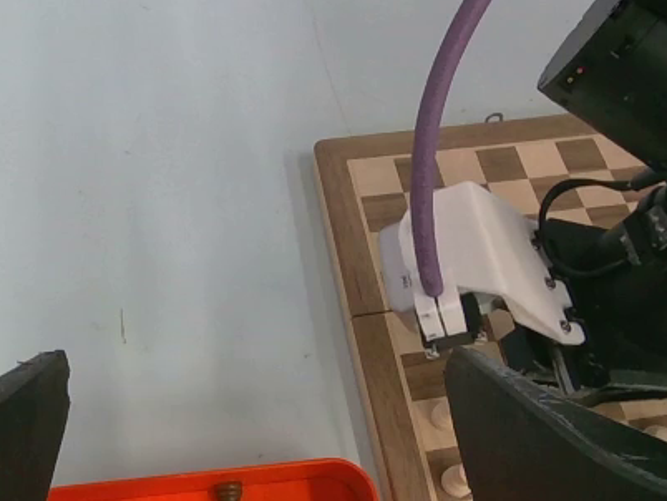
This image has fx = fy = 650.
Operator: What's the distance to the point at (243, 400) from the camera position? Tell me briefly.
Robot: About 15.7 in.
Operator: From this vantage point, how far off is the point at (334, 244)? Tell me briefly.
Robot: About 17.1 in from the camera.
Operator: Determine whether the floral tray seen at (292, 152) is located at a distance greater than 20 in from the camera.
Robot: I don't see any floral tray in this image.
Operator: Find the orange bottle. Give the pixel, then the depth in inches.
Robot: I can't find the orange bottle in this picture.
